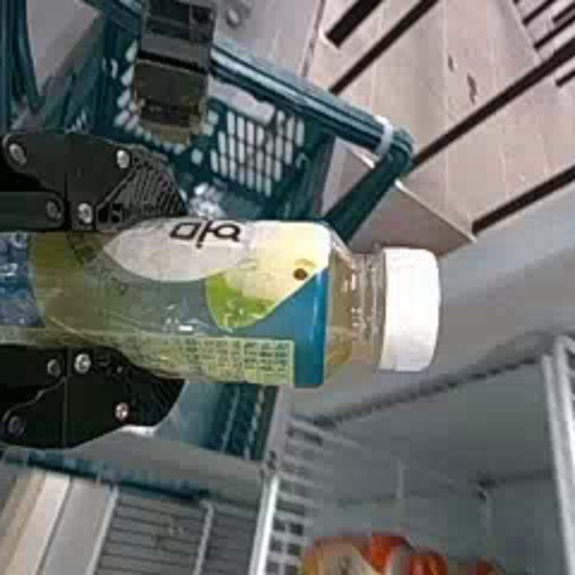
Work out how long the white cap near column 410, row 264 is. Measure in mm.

roughly 38 mm

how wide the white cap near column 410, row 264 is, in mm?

roughly 16 mm

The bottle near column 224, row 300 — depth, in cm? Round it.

roughly 15 cm

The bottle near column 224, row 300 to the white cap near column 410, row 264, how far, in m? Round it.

roughly 0.06 m

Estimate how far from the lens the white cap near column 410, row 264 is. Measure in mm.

roughly 163 mm

